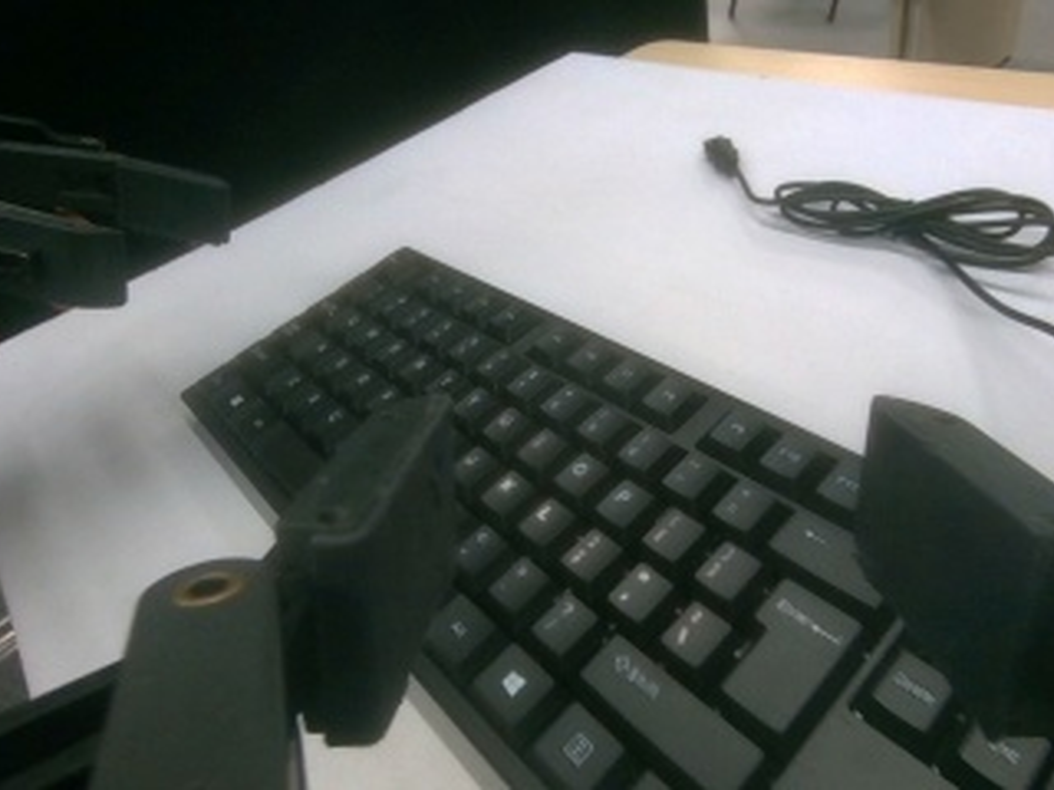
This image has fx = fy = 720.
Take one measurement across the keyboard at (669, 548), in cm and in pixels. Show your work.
Real size ≈ 12.4 cm
Endpoints: (462, 726), (805, 433)
Size in the image = √((805 - 462)² + (726 - 433)²) = 451 px
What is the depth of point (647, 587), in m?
0.188
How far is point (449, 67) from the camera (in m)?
0.593
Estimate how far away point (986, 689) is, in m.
0.074
